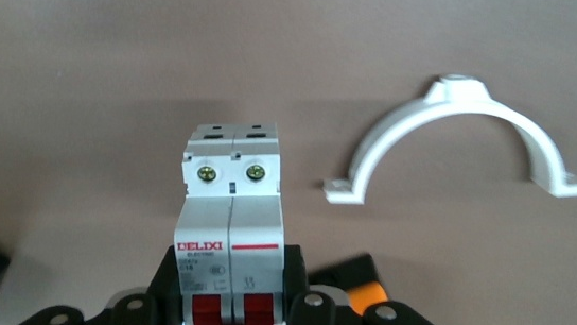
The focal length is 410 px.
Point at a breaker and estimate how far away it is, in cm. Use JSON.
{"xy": [229, 237], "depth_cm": 13.3}
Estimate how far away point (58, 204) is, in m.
0.284
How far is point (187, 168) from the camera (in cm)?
15.0
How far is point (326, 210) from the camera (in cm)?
27.2
